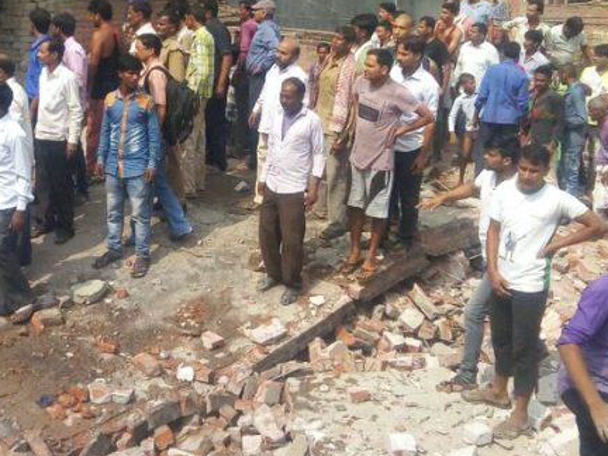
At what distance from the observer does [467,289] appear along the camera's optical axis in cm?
872

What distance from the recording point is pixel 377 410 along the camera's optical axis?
22.6ft

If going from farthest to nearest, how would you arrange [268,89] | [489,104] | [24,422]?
[489,104] > [268,89] > [24,422]

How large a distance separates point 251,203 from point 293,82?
2.77m

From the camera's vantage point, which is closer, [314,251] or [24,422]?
[24,422]

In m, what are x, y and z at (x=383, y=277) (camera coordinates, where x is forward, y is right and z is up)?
(8.20, 0.63, -0.40)

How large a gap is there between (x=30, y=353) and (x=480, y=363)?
3323 millimetres

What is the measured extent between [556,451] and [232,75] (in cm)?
587

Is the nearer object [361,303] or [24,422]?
[24,422]

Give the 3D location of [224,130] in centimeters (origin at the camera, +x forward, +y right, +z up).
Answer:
(1059, -86, 105)

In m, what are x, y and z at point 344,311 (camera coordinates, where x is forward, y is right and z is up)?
(7.82, 0.30, -0.64)

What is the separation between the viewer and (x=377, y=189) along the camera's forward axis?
26.1 ft

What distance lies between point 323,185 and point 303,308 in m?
2.00

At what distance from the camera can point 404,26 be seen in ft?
31.4

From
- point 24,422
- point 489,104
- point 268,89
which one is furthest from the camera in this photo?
point 489,104

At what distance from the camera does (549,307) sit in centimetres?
870

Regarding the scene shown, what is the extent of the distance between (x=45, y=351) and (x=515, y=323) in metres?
3.25

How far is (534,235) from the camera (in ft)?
20.1

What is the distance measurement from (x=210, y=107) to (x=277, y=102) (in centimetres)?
294

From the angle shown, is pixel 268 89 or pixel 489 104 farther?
pixel 489 104

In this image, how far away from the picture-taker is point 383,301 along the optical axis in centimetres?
826

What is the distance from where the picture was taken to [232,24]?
14.7 metres

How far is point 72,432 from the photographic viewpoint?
6.22 meters
